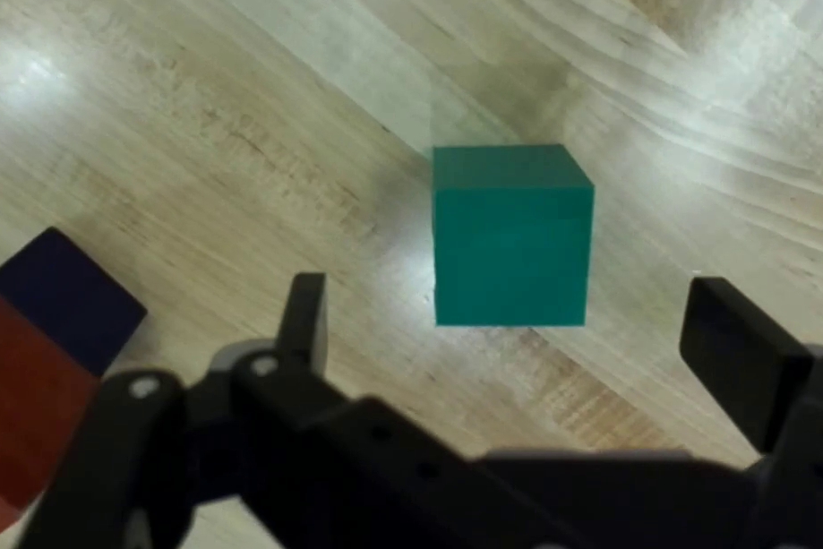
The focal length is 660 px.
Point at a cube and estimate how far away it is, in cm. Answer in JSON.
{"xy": [510, 253], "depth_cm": 18.5}
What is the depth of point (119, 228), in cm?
24.6
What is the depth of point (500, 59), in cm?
20.9
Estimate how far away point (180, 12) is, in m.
0.21
